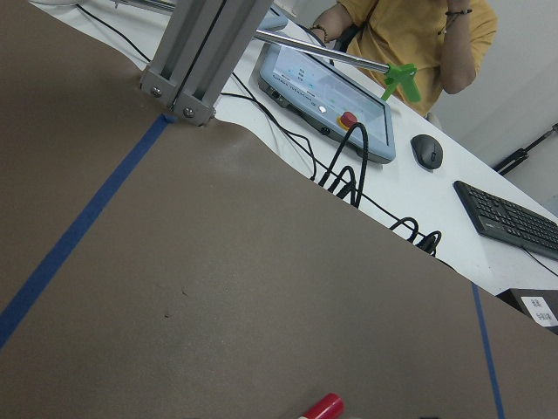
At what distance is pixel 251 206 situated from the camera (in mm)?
359

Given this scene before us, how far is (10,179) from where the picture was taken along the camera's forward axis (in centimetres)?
25.2

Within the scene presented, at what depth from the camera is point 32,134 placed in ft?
0.92

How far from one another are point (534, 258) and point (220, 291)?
91.5cm

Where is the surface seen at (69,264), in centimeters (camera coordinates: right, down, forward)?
(-12.6, 3.2, 24.2)

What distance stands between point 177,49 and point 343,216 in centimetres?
22.6

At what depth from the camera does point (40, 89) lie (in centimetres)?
30.8

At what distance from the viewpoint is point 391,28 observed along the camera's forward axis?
1.41 m

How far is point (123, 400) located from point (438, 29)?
1.47m

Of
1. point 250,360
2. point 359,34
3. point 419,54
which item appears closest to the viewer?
point 250,360

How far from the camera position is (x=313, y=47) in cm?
79.0

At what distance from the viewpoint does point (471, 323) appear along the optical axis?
44.0 cm

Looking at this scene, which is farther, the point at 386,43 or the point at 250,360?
the point at 386,43

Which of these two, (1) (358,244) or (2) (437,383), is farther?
(1) (358,244)

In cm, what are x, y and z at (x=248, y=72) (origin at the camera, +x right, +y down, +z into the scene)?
(-5.4, -24.8, 72.7)

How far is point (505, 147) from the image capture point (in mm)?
2167

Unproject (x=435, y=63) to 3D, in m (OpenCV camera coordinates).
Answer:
(0.540, -0.510, 1.394)

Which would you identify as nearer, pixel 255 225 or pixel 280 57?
pixel 255 225

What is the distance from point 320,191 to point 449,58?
1135 mm

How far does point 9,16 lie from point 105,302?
266 millimetres

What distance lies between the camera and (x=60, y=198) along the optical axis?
0.26 metres

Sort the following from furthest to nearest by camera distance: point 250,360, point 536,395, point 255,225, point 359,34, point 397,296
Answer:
point 359,34 > point 536,395 > point 397,296 > point 255,225 > point 250,360

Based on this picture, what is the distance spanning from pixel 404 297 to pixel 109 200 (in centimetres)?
28.6
